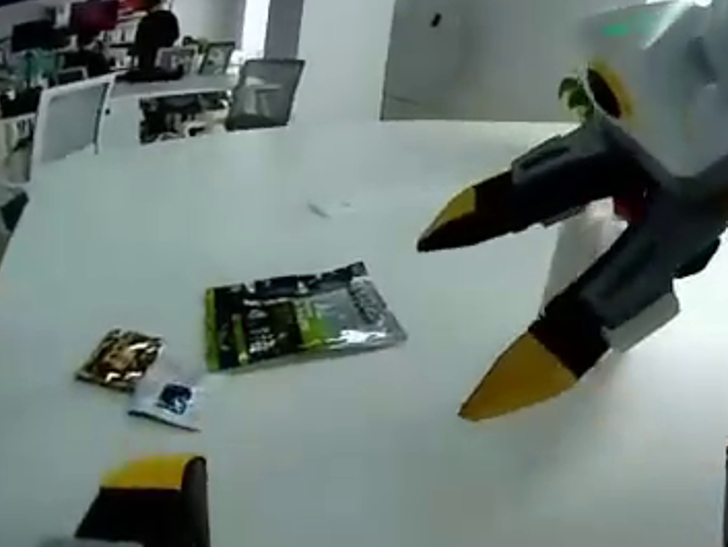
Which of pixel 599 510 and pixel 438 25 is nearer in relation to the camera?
pixel 599 510

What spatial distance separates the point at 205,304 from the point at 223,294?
0.022 m

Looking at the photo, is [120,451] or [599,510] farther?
[120,451]

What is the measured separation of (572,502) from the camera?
20.3cm

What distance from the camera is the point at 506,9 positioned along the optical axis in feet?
8.613

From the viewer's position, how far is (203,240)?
0.487 m

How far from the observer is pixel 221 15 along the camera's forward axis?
5.244 meters

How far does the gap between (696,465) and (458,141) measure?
0.977 meters

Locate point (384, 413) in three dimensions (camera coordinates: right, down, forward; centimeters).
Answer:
(1.1, 9.1, 27.4)

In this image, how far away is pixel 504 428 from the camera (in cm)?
26.0

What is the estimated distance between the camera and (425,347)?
1.098 feet

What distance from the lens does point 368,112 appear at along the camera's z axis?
3050 millimetres

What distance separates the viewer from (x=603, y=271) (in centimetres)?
15.1

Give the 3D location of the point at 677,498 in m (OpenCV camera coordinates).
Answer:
(0.181, 0.145, 0.189)

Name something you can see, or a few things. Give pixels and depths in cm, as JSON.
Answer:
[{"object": "tiny blue-and-white sachet", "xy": [170, 405], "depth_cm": 26.7}, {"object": "small gold sachet", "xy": [116, 358], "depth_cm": 29.9}, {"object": "green foil packet", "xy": [300, 320], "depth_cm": 35.8}]

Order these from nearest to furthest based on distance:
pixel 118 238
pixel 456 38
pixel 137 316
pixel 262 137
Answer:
pixel 137 316 → pixel 118 238 → pixel 262 137 → pixel 456 38

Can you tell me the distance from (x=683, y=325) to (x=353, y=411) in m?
0.341

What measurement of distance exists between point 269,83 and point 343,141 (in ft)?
4.634
